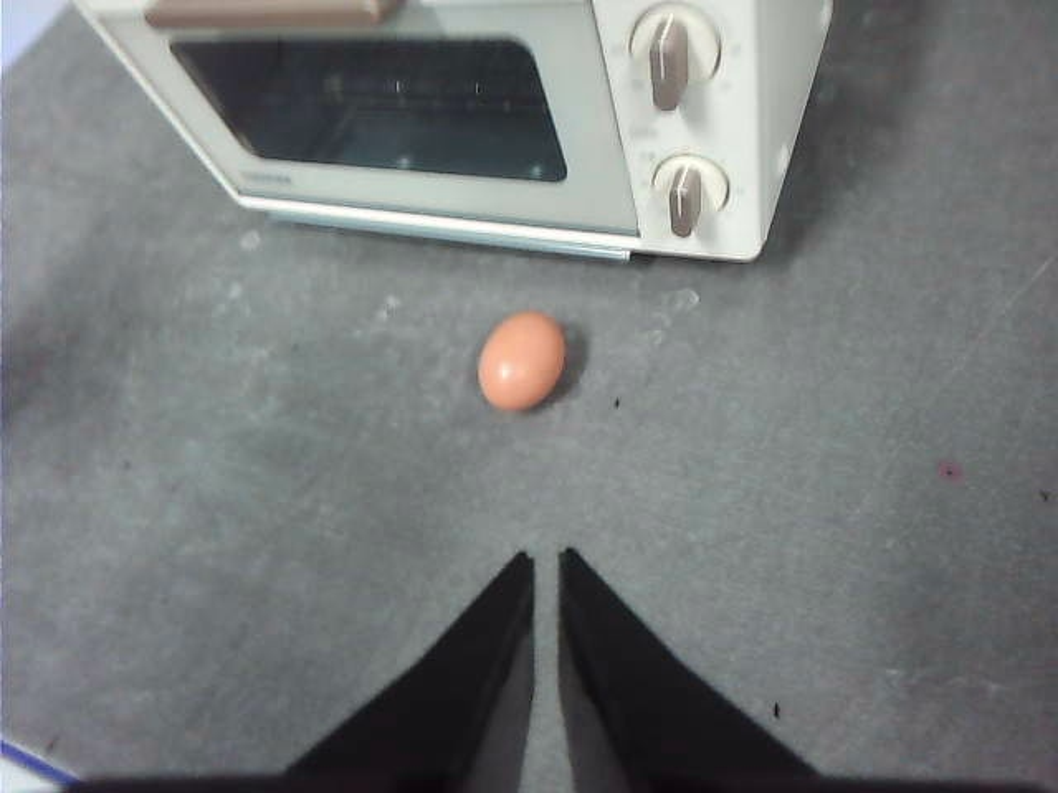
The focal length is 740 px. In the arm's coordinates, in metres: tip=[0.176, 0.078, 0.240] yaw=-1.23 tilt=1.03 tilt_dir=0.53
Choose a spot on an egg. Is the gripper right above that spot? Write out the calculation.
Egg: at (523, 354)
Spot straight below the gripper: (701, 790)
Gap right in the image: about -0.062 m
Gap up in the image: about 0.196 m
Image right, in the arm's axes = (cos(yaw), sin(yaw)) = (cos(-1.23), sin(-1.23)) = (0.334, -0.942)
Image up, in the arm's axes = (-sin(yaw), cos(yaw)) = (0.942, 0.334)
Move = gap right * image right + gap up * image up = -0.062 * (0.334, -0.942) + 0.196 * (0.942, 0.334) = (0.164, 0.124) m
Target = tip + move = (0.176, 0.078) + (0.164, 0.124) = (0.340, 0.202) m
Length of the move = sqrt(0.164^2 + 0.124^2) = 0.206 m
Lined up (within 0.02 m)? 0.206 >= 0.02, so no
